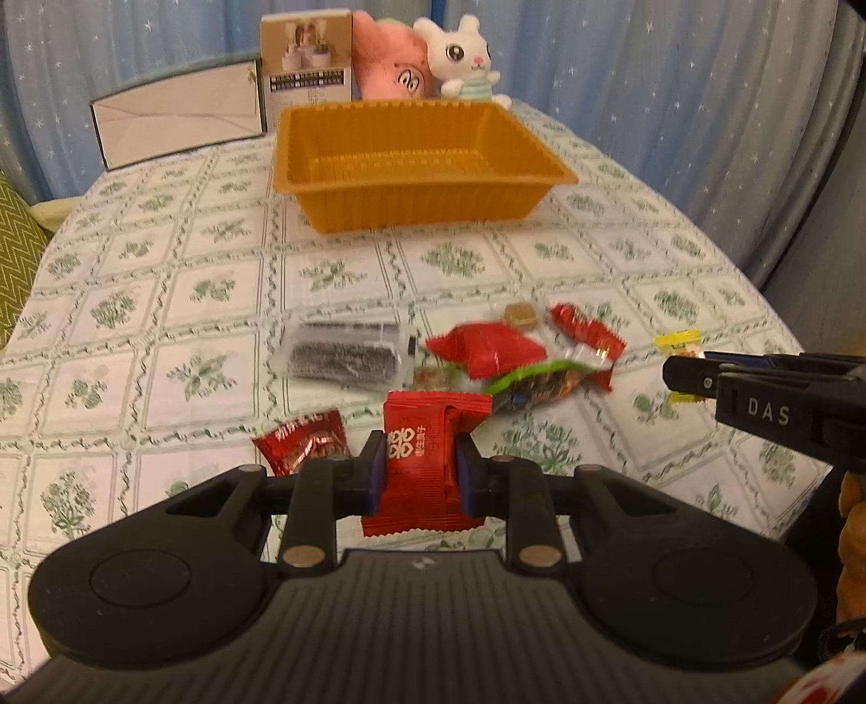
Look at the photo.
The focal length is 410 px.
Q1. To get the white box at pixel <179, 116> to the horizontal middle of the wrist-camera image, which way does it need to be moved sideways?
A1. Right.

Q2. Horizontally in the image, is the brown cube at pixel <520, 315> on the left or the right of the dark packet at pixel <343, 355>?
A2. Right.

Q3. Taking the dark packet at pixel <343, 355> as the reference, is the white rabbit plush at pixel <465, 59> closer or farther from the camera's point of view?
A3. Farther.

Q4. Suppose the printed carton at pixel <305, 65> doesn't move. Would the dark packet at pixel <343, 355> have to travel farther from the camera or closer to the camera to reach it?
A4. Farther.

